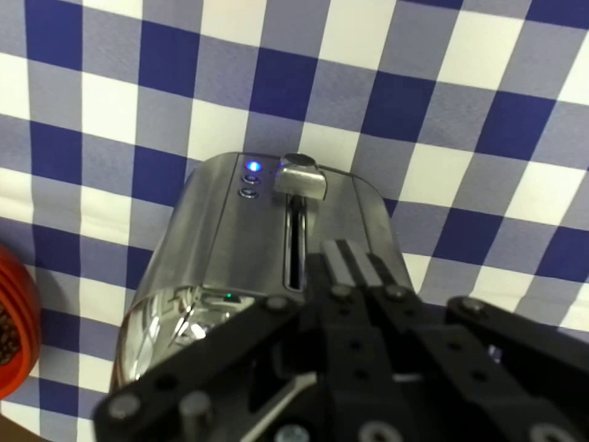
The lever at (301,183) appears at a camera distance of two hundred seventy-two millimetres.
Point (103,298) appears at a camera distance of three hundred ninety millimetres.
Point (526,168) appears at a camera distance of three hundred thirty-six millimetres.
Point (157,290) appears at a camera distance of two hundred three millimetres.
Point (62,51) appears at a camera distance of three hundred four millimetres.
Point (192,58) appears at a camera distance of three hundred six millimetres.
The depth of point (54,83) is three hundred thirteen millimetres.
